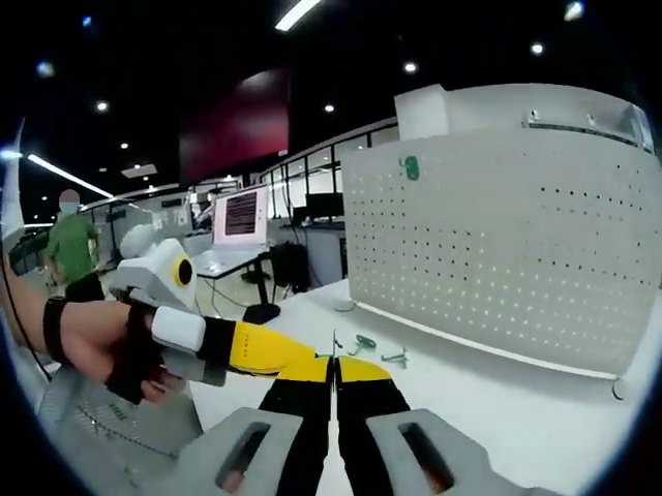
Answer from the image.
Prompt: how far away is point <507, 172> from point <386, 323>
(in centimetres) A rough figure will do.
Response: ~38 centimetres

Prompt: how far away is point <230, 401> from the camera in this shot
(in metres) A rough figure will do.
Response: ~0.24 metres

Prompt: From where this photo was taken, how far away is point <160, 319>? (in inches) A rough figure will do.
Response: ~4 inches

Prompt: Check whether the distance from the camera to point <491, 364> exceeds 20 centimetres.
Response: Yep

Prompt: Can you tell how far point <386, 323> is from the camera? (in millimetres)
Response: ~450 millimetres

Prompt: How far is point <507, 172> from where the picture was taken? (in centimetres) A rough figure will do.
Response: ~23 centimetres

